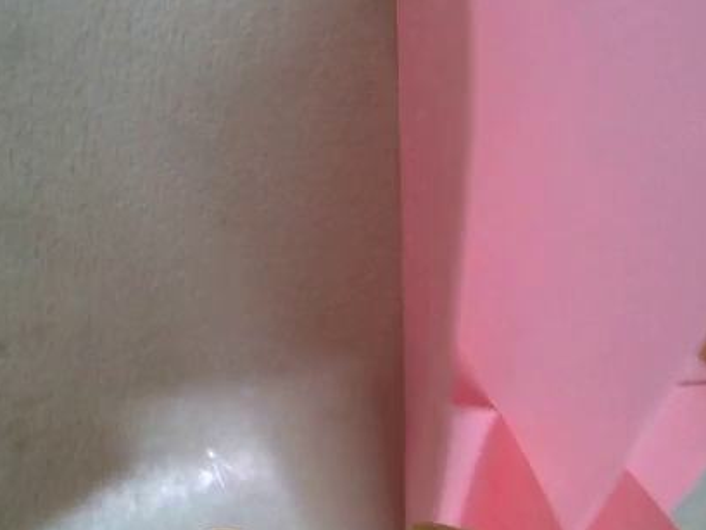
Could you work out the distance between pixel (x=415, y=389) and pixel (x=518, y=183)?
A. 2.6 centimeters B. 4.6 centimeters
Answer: B
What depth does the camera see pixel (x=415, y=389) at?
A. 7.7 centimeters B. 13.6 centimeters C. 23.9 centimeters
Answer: B
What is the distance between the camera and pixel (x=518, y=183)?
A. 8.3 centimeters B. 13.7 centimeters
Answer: B
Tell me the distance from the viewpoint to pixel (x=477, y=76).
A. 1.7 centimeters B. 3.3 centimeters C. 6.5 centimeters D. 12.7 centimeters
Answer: D
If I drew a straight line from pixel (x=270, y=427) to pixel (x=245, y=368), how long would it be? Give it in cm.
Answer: 1.3 centimeters.
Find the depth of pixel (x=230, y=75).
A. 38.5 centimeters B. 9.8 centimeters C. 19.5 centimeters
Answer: B
